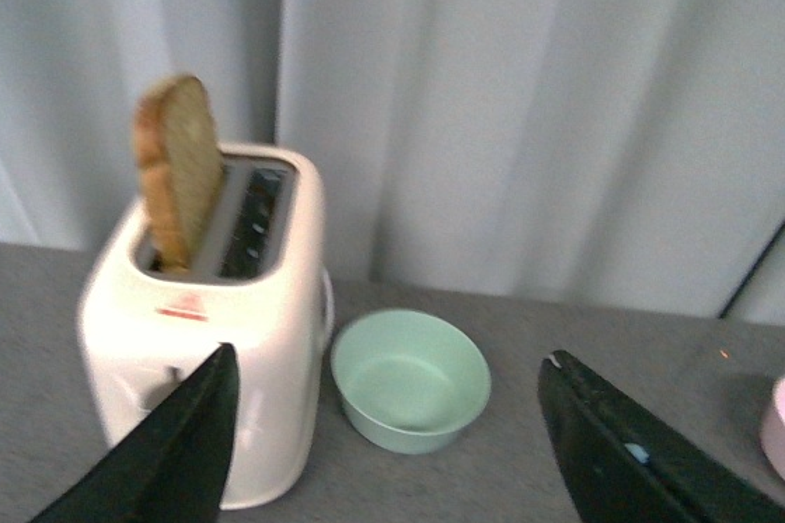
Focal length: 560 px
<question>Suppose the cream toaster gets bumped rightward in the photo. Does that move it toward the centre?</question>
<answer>yes</answer>
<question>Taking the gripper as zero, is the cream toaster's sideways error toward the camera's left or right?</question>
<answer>left</answer>
